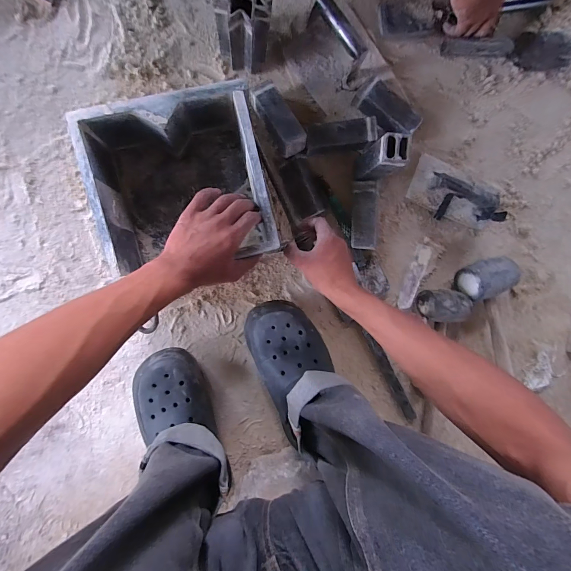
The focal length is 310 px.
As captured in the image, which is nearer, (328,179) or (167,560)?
(167,560)

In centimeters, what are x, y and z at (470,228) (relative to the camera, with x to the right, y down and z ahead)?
(36.5, -11.4, 63.1)

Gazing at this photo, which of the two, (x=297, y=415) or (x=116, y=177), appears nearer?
(x=297, y=415)

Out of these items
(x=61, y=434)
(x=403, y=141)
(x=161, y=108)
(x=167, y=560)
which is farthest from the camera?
(x=61, y=434)

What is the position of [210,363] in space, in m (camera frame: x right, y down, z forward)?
(-0.133, 0.138, 0.548)

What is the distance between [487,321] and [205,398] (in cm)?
55.6

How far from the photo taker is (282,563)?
33.0 cm

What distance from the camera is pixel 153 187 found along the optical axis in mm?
505

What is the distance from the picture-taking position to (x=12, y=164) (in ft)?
1.61

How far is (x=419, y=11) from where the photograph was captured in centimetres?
54.8

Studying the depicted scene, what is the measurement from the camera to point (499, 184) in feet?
2.06

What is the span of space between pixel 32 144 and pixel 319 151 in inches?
18.75

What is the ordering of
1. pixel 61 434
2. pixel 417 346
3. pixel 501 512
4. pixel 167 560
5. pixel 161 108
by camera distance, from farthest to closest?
1. pixel 61 434
2. pixel 161 108
3. pixel 417 346
4. pixel 167 560
5. pixel 501 512

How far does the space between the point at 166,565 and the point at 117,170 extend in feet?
1.65

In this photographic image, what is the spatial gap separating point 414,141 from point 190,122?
1.293ft

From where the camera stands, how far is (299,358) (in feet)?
1.62

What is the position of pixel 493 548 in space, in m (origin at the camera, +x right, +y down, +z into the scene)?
(0.094, 0.120, 0.145)

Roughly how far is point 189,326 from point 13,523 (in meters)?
0.45

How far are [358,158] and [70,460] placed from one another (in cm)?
72.7

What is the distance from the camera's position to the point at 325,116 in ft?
1.81

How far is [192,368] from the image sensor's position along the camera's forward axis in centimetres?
49.4

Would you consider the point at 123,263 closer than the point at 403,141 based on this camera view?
Yes

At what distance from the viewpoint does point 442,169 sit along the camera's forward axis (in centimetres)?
58.0
